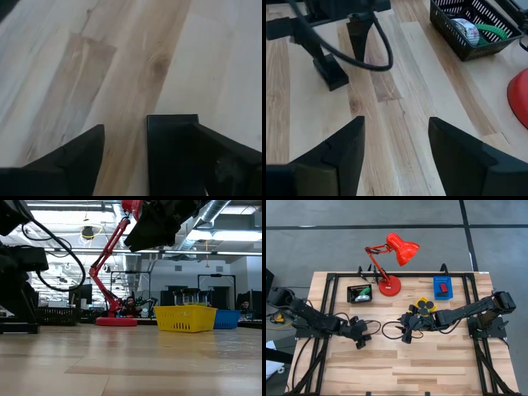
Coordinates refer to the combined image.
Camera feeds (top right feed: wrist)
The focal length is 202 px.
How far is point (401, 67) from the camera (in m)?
0.357
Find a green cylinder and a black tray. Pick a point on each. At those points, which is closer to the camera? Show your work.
Green cylinder: pixel (490, 29), depth: about 36.6 cm
Black tray: pixel (452, 6), depth: about 43.2 cm
Comparison: 36.6 < 43.2
Answer: green cylinder
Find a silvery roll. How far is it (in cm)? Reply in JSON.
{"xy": [464, 29], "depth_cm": 34.3}
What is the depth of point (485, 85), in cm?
34.7
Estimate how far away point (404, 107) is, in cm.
31.1
